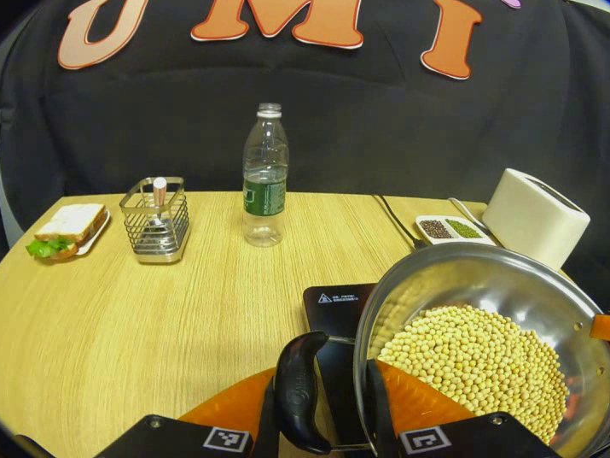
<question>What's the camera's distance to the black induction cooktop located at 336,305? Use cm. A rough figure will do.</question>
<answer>Relative to the camera, the black induction cooktop located at 336,305 sits at a depth of 25 cm.</answer>
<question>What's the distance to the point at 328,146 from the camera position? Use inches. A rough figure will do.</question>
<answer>Looking through the camera, the point at 328,146 is about 25 in away.</answer>
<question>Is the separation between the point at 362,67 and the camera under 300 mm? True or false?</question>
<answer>false</answer>
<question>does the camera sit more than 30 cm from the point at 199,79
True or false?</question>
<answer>true</answer>
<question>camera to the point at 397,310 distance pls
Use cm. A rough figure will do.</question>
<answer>The point at 397,310 sits 19 cm from the camera.</answer>
